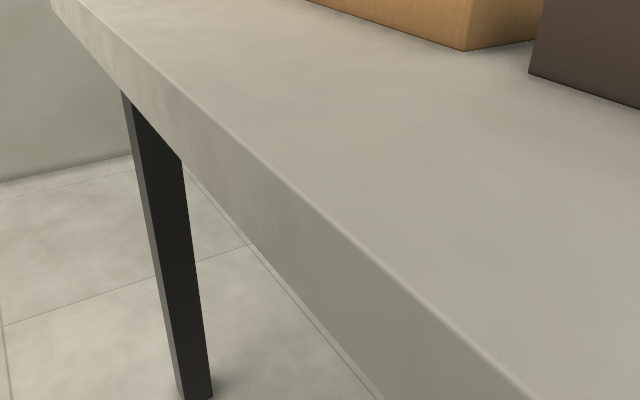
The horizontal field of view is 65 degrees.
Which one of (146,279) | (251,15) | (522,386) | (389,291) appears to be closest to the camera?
(522,386)

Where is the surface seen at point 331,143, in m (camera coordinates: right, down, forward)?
(0.005, -0.024, 0.211)

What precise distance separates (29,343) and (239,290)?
46.5 cm

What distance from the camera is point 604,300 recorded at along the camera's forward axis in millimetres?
132

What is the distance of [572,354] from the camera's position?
11.7 centimetres

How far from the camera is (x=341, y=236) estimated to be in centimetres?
15.9

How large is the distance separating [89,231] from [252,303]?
575 millimetres

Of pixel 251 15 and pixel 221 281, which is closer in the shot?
pixel 251 15

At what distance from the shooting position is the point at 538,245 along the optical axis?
0.153m

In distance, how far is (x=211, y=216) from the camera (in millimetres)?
1532

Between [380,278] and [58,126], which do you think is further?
[58,126]

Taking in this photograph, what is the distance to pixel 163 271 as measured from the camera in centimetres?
79.0

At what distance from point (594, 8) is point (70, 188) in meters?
1.695

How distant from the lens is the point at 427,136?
0.219m

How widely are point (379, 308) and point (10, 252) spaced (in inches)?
58.43

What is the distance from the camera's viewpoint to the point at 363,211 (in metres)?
0.167

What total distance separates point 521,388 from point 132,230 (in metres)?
1.474

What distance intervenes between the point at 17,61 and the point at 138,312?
3.025 ft

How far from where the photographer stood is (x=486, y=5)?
326mm

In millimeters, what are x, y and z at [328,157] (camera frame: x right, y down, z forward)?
(3, -17, 200)

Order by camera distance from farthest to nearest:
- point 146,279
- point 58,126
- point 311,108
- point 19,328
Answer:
point 58,126 → point 146,279 → point 19,328 → point 311,108

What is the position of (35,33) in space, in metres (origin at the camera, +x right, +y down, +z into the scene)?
(-0.863, -0.505, 1.536)

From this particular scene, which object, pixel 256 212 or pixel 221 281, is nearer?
pixel 256 212
